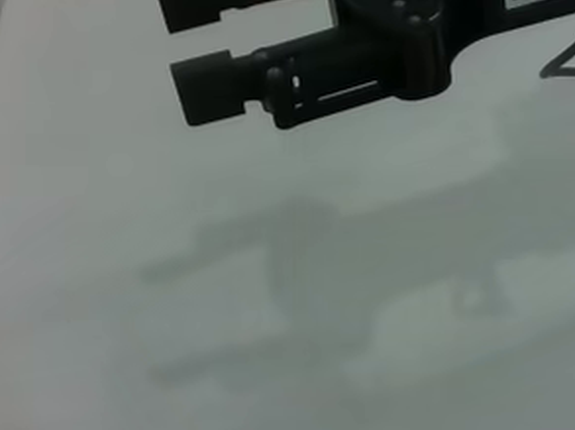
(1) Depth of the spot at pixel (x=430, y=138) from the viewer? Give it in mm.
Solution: Close to 499 millimetres.
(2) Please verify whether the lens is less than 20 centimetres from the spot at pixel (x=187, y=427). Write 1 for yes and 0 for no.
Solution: 0
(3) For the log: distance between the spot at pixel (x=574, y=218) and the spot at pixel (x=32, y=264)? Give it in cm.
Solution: It's about 22.3 centimetres.
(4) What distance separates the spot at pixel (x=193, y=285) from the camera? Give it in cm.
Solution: Looks like 47.4 centimetres.
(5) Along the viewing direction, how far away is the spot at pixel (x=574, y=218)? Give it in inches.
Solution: Approximately 17.7 inches.
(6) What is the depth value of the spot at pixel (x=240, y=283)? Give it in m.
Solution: I'd estimate 0.468 metres.
